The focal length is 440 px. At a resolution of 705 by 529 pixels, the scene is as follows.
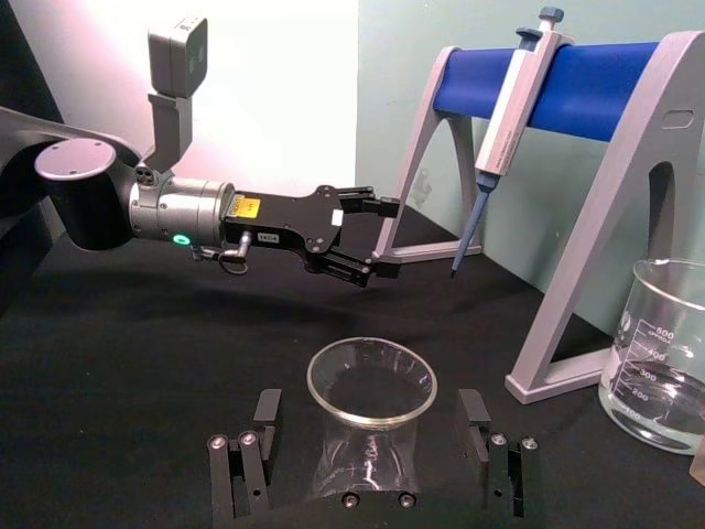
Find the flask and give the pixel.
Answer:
[369, 442]

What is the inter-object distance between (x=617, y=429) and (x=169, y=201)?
39.4cm

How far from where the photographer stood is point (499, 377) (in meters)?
0.38

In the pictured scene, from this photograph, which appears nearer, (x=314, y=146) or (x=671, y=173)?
(x=671, y=173)

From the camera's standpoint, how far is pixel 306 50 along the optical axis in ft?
3.21

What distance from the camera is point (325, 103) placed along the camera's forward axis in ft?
3.41

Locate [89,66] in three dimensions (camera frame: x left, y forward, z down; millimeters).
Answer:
(537, 887, -409)

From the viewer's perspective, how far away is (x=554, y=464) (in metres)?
0.30

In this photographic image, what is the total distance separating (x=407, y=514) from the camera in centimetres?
9.8

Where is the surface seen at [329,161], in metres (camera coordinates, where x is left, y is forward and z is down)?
(0.051, 1.107, -0.263)

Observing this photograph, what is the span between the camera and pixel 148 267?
0.57 meters

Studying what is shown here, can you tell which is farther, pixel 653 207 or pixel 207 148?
pixel 207 148

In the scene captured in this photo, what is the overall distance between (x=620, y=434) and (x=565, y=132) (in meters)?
0.24

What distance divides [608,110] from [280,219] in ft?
0.86

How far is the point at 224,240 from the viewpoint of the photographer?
1.208ft

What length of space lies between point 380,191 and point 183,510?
0.81 meters

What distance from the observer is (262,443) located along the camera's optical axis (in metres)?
0.14

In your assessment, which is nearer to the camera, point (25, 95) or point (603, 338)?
point (603, 338)
